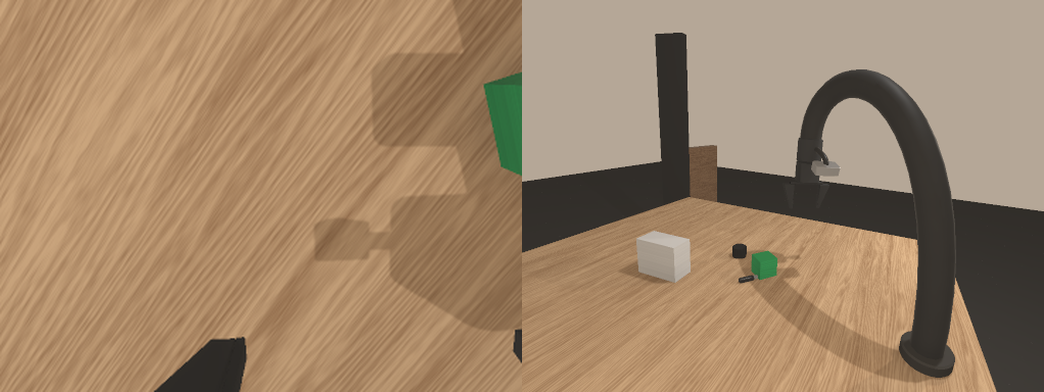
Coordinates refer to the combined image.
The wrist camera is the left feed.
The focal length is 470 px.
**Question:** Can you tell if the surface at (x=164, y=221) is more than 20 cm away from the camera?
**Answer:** Yep

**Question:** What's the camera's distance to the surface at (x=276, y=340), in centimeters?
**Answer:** 31 cm

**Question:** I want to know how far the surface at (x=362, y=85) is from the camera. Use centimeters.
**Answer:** 27 cm

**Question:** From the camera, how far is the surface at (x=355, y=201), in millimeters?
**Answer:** 283 mm

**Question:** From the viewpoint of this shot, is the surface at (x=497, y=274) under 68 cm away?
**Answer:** Yep

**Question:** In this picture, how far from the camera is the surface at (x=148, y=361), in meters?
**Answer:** 0.32 m

